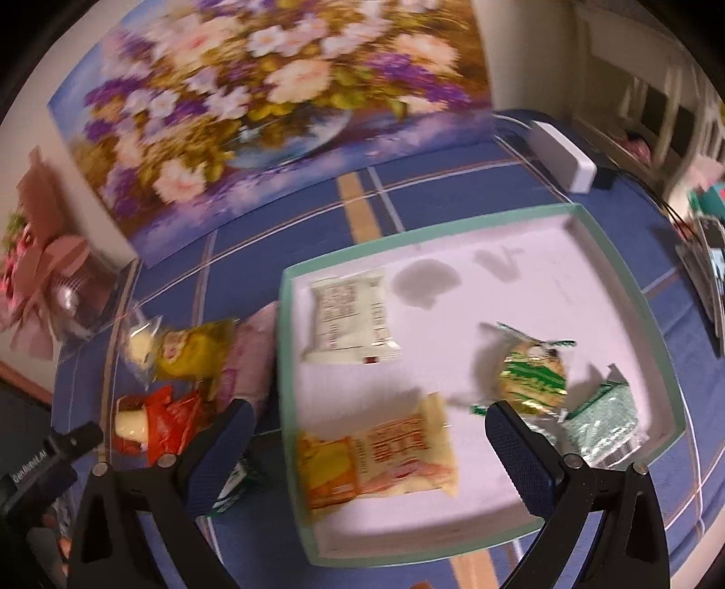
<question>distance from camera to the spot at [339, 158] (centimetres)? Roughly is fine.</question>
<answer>32</answer>
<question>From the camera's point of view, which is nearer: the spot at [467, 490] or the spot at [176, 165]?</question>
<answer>spot at [467, 490]</answer>
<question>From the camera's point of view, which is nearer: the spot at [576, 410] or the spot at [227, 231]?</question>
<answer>spot at [576, 410]</answer>
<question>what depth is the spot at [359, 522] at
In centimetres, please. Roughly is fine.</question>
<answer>15</answer>
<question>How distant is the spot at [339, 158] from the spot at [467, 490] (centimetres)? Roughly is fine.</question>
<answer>38</answer>
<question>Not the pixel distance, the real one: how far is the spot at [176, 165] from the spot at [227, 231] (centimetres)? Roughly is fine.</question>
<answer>13</answer>
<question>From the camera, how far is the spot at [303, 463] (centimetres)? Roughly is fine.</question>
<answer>15</answer>
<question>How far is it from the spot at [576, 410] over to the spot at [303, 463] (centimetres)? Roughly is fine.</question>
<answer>18</answer>
